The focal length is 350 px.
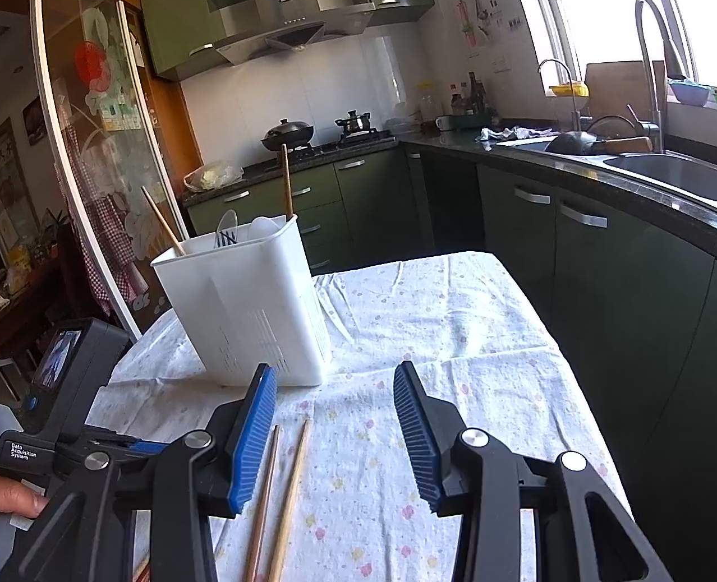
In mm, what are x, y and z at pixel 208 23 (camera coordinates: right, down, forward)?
(-839, -1580, 1434)

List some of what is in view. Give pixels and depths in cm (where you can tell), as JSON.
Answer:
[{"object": "glass sliding door", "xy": [91, 172]}, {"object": "table", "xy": [474, 324], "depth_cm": 35.6}]

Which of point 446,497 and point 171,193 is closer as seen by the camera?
point 446,497

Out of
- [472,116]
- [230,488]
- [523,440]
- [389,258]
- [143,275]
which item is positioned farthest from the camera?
[389,258]

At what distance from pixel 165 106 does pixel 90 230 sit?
1252mm

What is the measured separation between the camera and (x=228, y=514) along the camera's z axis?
0.063 m

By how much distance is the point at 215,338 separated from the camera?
316mm

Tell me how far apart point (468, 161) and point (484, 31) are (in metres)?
1.036

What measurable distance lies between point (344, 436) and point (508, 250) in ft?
2.754

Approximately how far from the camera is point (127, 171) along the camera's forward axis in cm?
123.7

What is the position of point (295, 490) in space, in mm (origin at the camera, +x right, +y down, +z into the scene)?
(-44, 148, 223)

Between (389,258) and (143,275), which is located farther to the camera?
(389,258)

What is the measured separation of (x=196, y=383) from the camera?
14.34 inches

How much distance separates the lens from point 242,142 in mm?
2119

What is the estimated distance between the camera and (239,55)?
1.699m

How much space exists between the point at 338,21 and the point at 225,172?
1.129m

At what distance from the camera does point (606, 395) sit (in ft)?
1.834

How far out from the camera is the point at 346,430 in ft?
0.892
